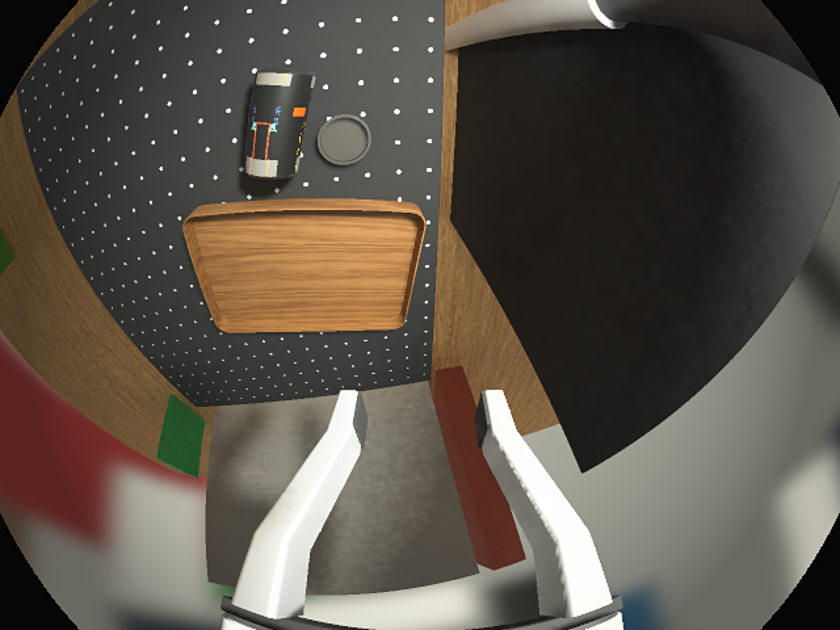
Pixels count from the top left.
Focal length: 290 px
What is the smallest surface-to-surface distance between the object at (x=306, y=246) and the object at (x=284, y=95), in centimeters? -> 4.6
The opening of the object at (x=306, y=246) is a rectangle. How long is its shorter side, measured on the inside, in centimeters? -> 22.4
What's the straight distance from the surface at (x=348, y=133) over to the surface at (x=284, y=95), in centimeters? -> 10.5
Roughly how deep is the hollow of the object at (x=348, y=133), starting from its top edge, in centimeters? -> 0.9
